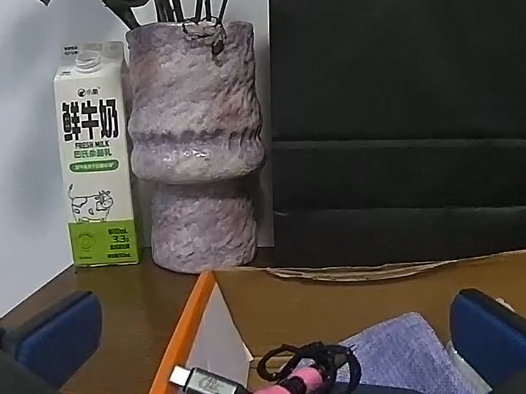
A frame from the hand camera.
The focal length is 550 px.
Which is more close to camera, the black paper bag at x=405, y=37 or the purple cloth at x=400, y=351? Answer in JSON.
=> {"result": "purple cloth"}
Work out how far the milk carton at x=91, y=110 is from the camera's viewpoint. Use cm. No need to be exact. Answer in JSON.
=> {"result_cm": 53}
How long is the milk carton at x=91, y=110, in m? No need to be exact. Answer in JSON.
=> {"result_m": 0.23}
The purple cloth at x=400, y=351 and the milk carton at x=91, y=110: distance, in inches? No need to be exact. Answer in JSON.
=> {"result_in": 15}
